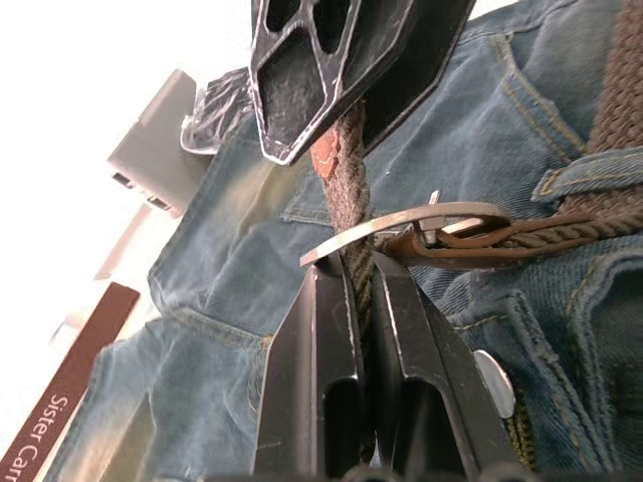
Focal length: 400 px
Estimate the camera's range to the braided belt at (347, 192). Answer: Approximately 8.0 centimetres.
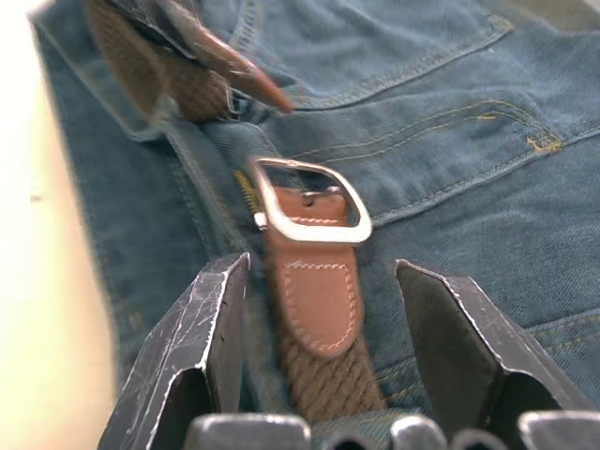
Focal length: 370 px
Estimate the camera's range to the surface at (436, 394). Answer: Approximately 7.8 centimetres.
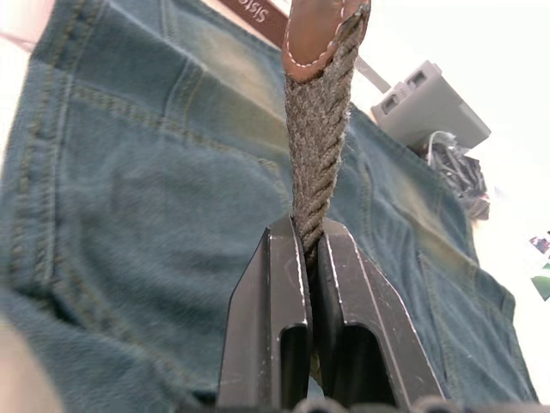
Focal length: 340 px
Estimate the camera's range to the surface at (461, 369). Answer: Approximately 26.0 centimetres.
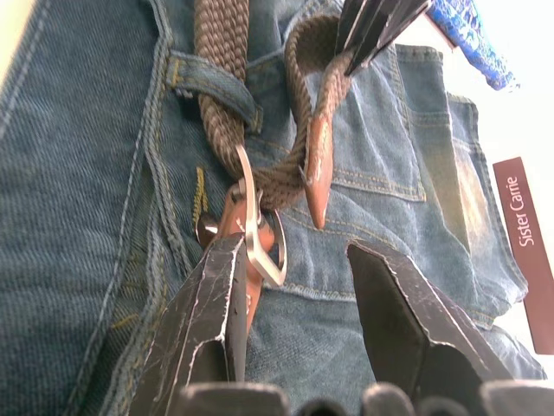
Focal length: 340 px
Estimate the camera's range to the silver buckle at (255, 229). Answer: Approximately 10.3 centimetres.
